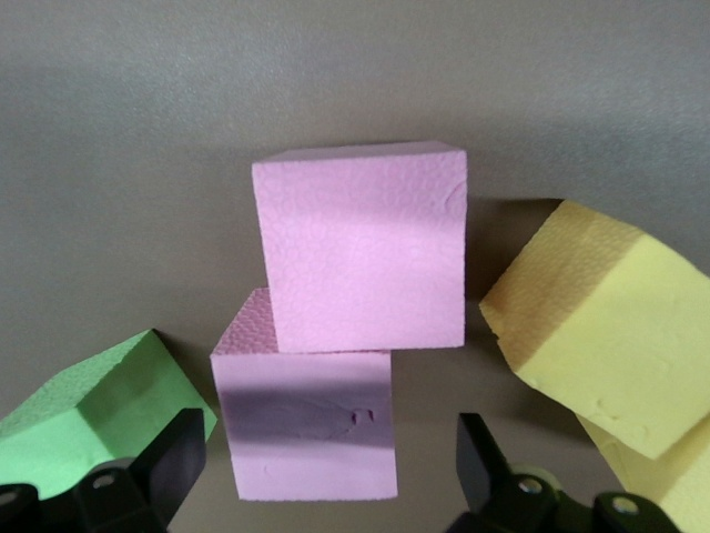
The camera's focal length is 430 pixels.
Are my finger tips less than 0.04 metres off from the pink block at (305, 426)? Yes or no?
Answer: yes
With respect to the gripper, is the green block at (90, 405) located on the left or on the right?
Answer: Hmm, left.
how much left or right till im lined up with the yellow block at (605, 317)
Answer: Something like 87 millimetres to the right.
